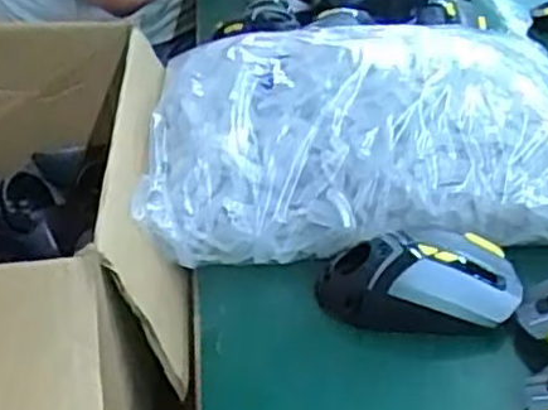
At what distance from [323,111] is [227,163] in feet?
0.235

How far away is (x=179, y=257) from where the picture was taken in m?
0.513

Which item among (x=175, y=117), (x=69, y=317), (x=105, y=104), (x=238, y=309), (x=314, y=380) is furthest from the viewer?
(x=105, y=104)

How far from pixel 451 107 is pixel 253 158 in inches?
5.18

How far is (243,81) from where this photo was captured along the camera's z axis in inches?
22.61

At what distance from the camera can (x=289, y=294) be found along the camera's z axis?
50.9 centimetres

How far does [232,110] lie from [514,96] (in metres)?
0.186

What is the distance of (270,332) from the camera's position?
1.577 feet

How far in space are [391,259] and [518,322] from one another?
81 mm

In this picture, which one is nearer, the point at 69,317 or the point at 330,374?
the point at 69,317

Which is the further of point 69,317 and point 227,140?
point 227,140

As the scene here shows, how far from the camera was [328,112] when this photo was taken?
0.530 m

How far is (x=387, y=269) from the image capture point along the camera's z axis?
0.465 metres

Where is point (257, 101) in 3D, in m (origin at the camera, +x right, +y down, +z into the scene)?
(-0.011, -0.071, 0.565)

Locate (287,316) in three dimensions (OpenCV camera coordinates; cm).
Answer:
(0.8, 6.7, 49.2)

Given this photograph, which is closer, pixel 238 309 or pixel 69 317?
pixel 69 317

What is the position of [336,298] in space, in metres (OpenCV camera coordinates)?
(0.037, 0.055, 0.477)

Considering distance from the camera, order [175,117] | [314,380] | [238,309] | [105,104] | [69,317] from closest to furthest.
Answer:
[69,317]
[314,380]
[238,309]
[175,117]
[105,104]

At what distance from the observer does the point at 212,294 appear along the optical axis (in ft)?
1.679

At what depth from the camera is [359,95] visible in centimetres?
54.0

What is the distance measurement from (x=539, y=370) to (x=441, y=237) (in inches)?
4.32

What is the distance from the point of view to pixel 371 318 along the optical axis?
471mm

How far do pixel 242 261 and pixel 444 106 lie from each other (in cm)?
16.4
